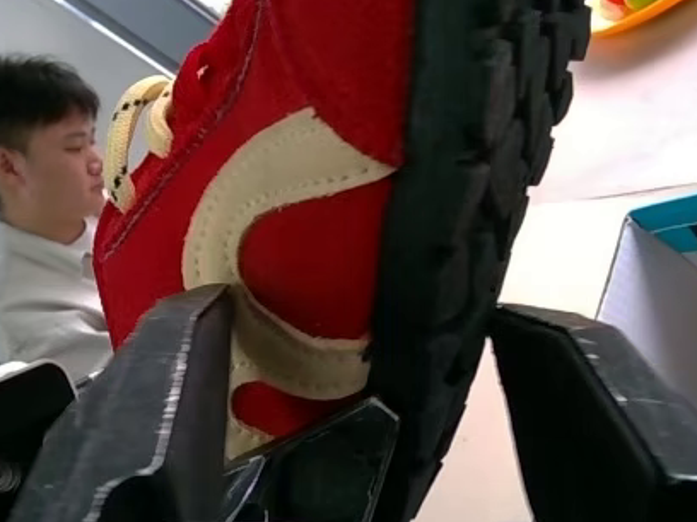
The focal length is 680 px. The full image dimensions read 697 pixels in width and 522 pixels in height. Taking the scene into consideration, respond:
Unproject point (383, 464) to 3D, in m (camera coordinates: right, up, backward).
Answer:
(0.005, -0.029, -0.096)

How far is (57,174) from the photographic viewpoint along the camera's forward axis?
888mm

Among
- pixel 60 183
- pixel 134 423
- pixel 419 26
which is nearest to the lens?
pixel 134 423

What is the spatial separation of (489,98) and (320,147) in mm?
24

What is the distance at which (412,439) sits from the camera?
10.0cm

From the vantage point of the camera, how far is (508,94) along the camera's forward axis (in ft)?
0.280

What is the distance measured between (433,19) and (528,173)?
0.028m

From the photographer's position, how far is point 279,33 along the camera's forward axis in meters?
0.090

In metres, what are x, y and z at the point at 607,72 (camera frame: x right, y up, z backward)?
(0.180, 0.131, -0.480)

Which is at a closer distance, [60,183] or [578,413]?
[578,413]

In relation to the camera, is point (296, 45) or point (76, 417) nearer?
point (76, 417)

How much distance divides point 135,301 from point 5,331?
0.853m

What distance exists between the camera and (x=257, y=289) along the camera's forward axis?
0.102m

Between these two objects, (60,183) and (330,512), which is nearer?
(330,512)

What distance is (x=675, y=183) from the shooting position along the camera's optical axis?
36.9 centimetres

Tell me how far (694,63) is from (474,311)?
38.7 centimetres

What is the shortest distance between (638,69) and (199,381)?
448mm

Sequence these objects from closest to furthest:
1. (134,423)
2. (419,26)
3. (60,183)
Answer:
1. (134,423)
2. (419,26)
3. (60,183)

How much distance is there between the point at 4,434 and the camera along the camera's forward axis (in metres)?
0.156

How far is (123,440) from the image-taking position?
6.2cm

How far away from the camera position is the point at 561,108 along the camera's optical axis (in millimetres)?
104

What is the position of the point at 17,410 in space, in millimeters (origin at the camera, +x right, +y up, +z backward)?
(-82, -37, -162)
